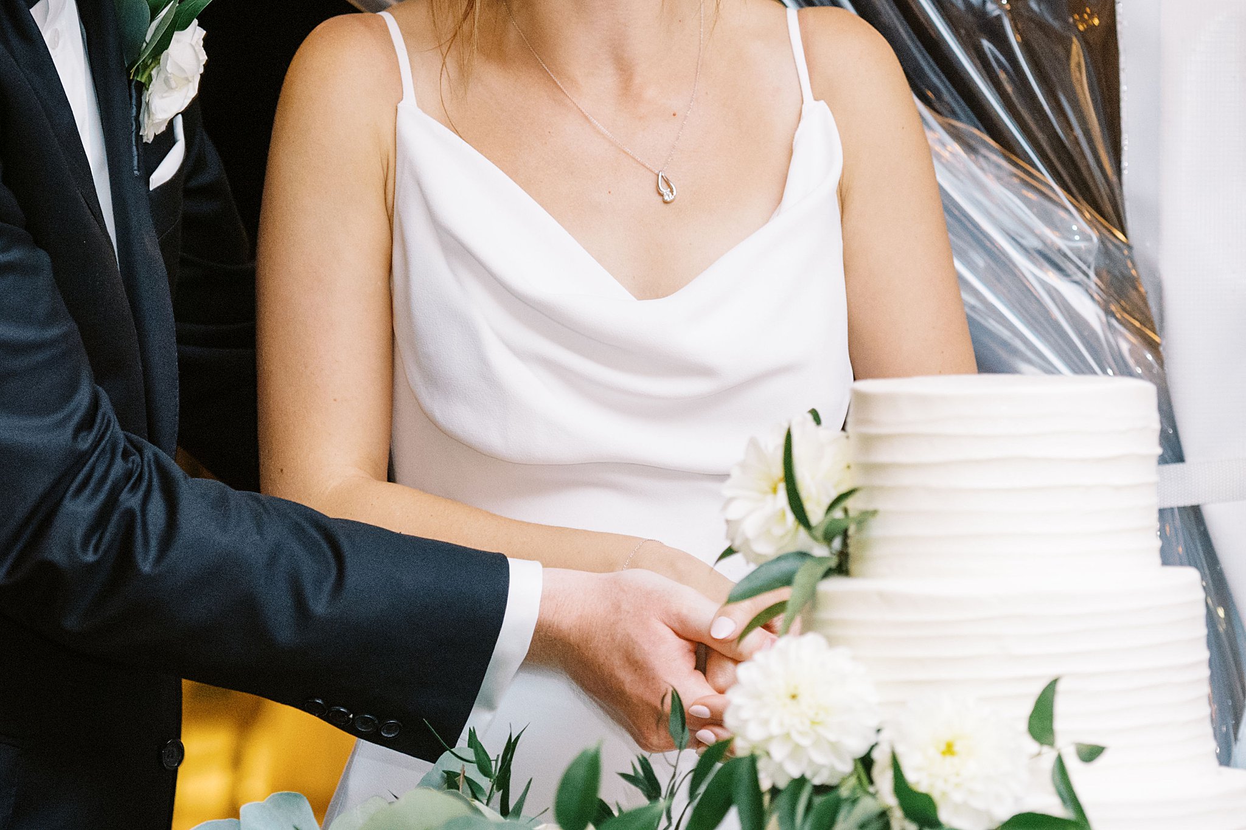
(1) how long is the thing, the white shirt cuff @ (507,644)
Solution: Approximately 10.3 centimetres.
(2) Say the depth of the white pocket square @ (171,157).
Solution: That's 115.9 centimetres.
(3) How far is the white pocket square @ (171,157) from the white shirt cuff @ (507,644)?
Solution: approx 38.8 centimetres
